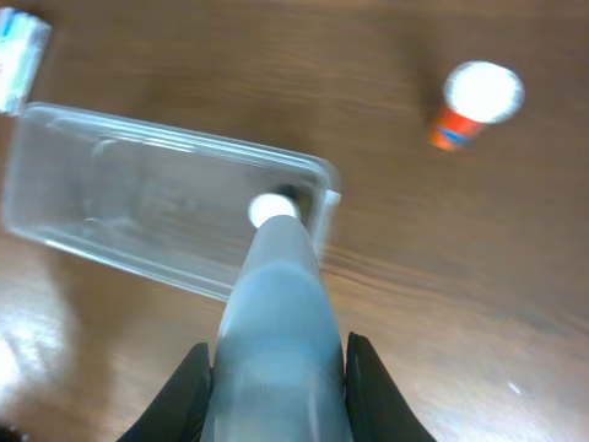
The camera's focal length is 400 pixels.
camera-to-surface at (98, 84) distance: 463 millimetres
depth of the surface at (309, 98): 415 millimetres
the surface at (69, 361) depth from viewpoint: 476 millimetres
